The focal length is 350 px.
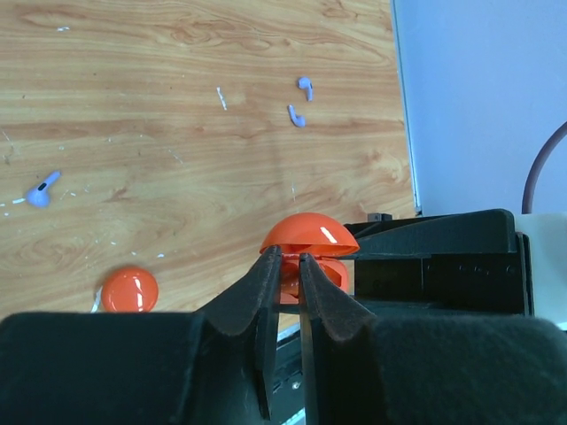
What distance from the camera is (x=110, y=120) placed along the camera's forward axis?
1.045 feet

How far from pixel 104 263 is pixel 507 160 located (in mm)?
645

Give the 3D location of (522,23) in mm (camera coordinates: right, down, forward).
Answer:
(377, -311, 553)

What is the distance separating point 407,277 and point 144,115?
0.936 ft

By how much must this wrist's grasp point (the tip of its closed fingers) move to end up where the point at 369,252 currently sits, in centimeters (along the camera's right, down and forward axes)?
(4.2, 0.1, 2.9)

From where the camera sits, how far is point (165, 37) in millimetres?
352

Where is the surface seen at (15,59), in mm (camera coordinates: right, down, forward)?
(-219, -125, 274)

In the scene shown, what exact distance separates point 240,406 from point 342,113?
508 millimetres

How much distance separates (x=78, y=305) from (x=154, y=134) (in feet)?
0.570

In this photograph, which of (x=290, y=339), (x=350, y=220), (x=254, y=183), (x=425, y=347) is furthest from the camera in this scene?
(x=350, y=220)

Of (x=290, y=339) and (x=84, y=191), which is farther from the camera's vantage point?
(x=290, y=339)

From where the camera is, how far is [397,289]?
8.36 inches

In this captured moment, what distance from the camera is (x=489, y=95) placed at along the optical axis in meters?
0.608

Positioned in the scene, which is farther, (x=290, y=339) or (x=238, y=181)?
(x=290, y=339)

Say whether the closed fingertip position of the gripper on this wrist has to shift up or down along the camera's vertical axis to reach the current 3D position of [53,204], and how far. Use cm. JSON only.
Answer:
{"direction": "up", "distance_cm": 2.8}

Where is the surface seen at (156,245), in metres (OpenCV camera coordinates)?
(-0.133, 0.030, 0.345)

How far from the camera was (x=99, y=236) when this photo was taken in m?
0.312

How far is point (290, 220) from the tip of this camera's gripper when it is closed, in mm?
16

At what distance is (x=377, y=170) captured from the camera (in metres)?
0.584

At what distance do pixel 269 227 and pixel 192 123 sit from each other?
0.505ft

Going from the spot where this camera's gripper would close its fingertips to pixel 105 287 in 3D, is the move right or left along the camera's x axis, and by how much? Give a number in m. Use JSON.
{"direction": "left", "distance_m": 0.160}

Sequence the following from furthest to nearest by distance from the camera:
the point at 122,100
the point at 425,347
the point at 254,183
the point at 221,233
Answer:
the point at 254,183
the point at 221,233
the point at 122,100
the point at 425,347

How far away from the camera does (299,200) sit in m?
0.469

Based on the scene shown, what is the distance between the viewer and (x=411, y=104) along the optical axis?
2.366 feet

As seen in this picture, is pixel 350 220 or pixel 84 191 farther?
pixel 350 220

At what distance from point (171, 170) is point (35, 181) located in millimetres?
116

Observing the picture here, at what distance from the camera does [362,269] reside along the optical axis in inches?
9.13
